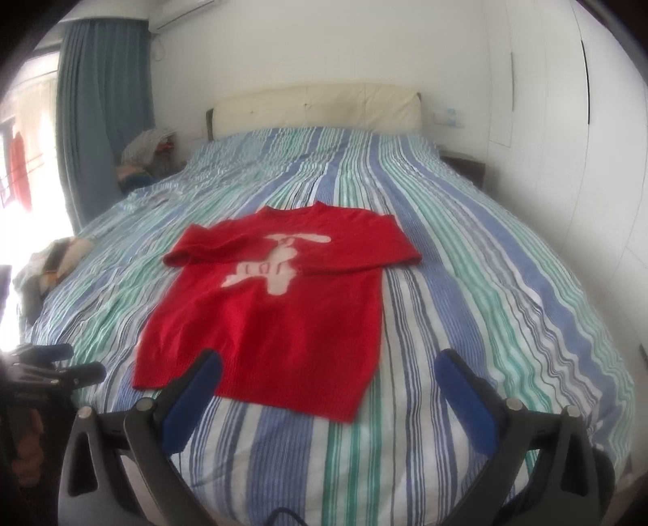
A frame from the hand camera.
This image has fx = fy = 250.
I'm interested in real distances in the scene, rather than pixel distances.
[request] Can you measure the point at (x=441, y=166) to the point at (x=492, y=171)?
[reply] About 96.7 cm.
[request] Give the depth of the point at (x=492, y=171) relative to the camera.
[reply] About 152.9 cm.
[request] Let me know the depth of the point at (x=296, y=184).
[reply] About 80.3 cm.
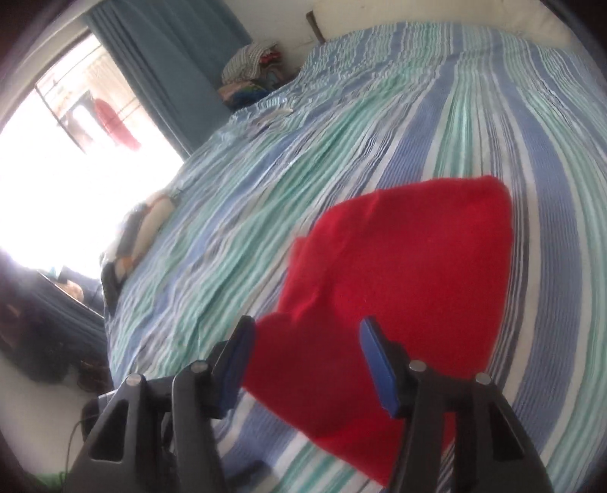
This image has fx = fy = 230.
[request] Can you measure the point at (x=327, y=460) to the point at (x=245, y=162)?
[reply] About 58.7 cm.
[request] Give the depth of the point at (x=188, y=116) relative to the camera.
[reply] About 130.3 cm.
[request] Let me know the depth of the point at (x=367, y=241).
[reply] About 19.3 cm.
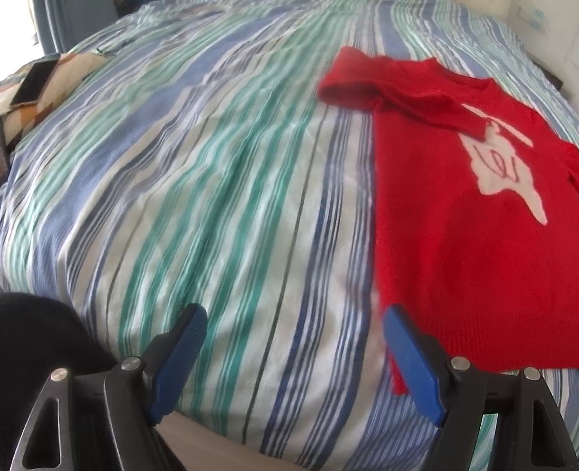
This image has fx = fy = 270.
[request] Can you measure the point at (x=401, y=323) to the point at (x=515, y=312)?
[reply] About 14.2 cm.
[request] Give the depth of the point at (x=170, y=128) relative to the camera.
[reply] About 25.5 cm.
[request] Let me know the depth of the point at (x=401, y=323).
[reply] About 10.0 cm.
